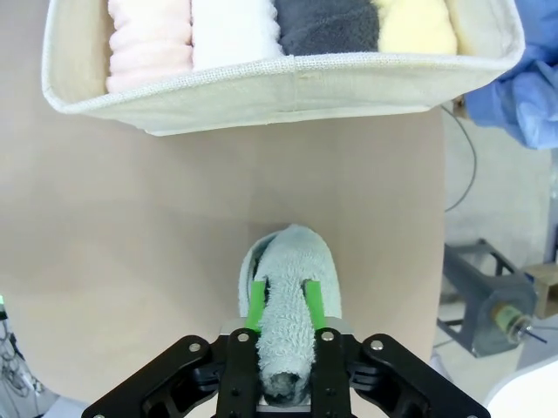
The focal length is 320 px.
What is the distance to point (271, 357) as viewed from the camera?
3.63 inches

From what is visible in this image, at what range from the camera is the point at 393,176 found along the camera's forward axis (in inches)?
10.95

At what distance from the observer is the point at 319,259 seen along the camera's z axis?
165mm

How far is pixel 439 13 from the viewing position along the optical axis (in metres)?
0.173

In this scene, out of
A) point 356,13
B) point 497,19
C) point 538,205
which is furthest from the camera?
point 538,205

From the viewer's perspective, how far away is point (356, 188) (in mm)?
282

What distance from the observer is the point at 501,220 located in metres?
1.167

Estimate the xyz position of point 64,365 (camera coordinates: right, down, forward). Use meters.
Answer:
(-0.320, 0.221, 0.353)

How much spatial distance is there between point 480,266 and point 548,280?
36.7 centimetres

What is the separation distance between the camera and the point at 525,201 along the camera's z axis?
114.3cm

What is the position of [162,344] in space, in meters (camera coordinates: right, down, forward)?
(-0.136, 0.148, 0.328)

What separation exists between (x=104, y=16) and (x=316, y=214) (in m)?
0.259

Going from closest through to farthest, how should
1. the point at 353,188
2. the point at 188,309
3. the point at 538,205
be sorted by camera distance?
the point at 353,188, the point at 188,309, the point at 538,205

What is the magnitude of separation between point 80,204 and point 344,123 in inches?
11.35

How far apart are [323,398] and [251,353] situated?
0.029 m

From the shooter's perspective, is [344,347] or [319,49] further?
[319,49]

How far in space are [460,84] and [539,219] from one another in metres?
1.523

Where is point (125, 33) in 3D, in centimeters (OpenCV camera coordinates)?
(-10.8, -12.9, 17.8)

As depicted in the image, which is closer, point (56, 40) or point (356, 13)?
point (56, 40)

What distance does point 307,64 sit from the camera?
0.129 m

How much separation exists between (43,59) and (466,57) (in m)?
0.237

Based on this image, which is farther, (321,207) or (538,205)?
(538,205)

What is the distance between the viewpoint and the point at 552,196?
3.707 feet
